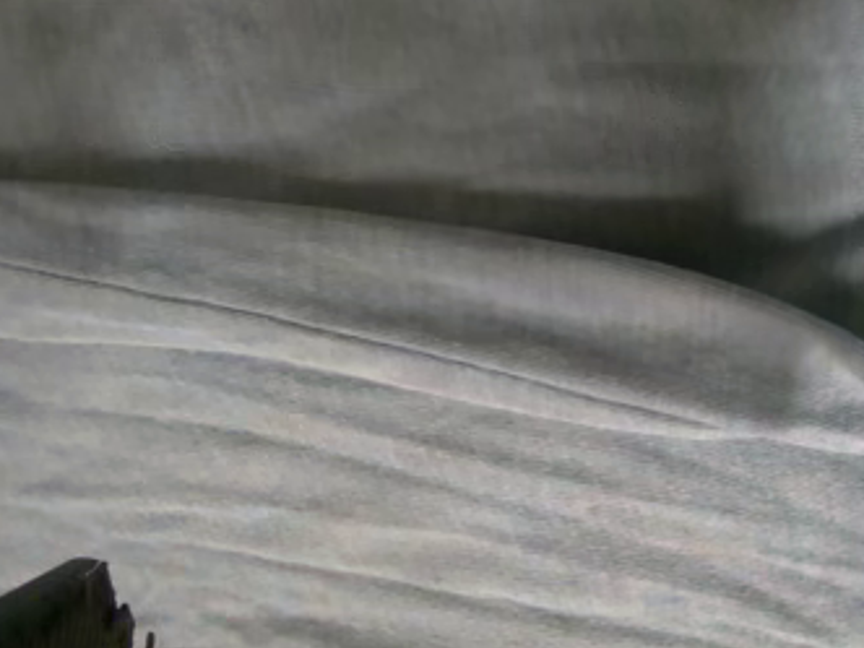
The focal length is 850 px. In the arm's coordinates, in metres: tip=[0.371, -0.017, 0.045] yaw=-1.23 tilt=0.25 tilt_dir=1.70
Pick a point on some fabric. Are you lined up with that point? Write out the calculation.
Fabric: pixel (532, 256)
Spot straight below the gripper: (590, 387)
Gap right in the image: about -0.010 m
Gap up in the image: about 0.023 m
Image right, in the arm's axes = (cos(yaw), sin(yaw)) = (cos(-1.23), sin(-1.23)) = (0.334, -0.942)
Image up, in the arm's axes = (-sin(yaw), cos(yaw)) = (0.942, 0.334)
Move = gap right * image right + gap up * image up = -0.010 * (0.334, -0.942) + 0.023 * (0.942, 0.334) = (0.018, 0.017) m
Target = tip + move = (0.371, -0.017) + (0.018, 0.017) = (0.389, 0.000) m
Distance to move = sqrt(0.018^2 + 0.017^2) = 0.025 m
Lined up (within 0.02 m)? 0.025 >= 0.02, so no
